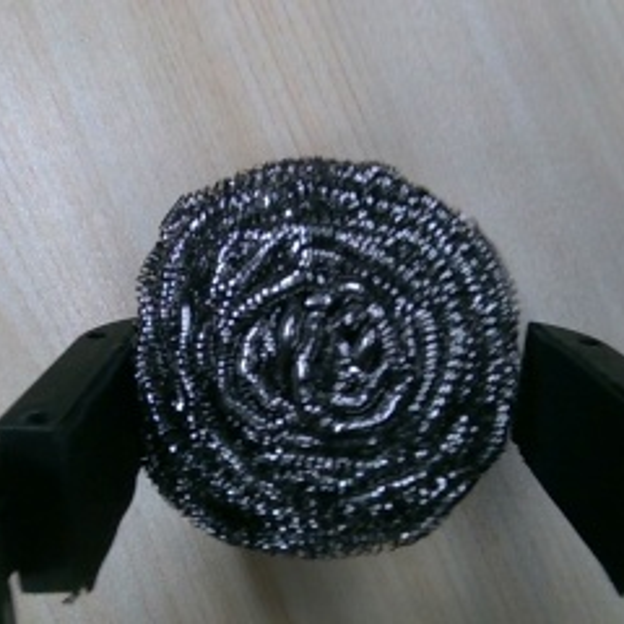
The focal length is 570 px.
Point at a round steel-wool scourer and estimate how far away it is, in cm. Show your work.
Location: (328, 357)
Endpoints: (327, 162), (327, 555)
Span in pixels = 555 - 162 = 393 px
Real span ~ 5.9 cm
Distance = focal length * real span / span in pixels = 570 * 5.9 / 393 = 8.6 cm
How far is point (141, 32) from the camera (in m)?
0.11
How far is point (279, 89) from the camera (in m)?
0.11
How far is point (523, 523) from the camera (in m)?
0.11
